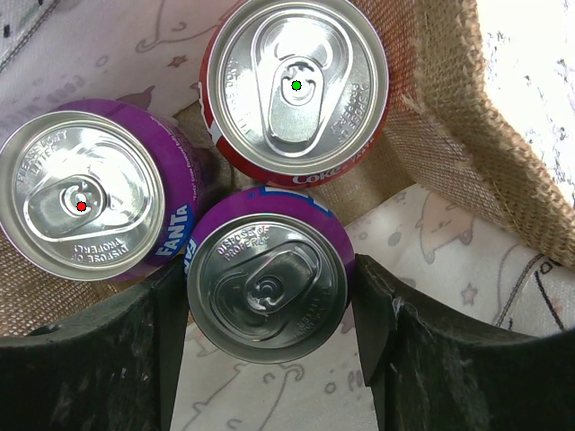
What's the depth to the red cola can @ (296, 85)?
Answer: 4 inches
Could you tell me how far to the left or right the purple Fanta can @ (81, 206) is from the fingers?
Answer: 2 inches left
